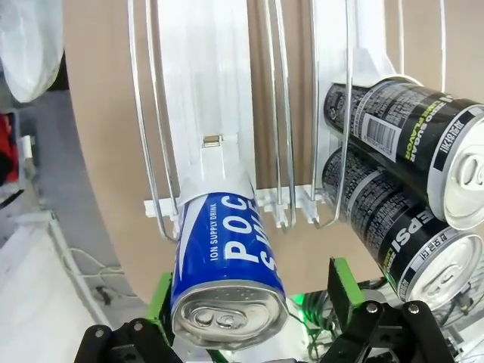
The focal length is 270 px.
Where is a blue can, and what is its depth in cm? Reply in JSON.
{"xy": [229, 306], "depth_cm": 10.3}
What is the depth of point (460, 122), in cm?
7.9
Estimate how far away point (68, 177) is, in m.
1.150
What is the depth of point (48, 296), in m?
1.111
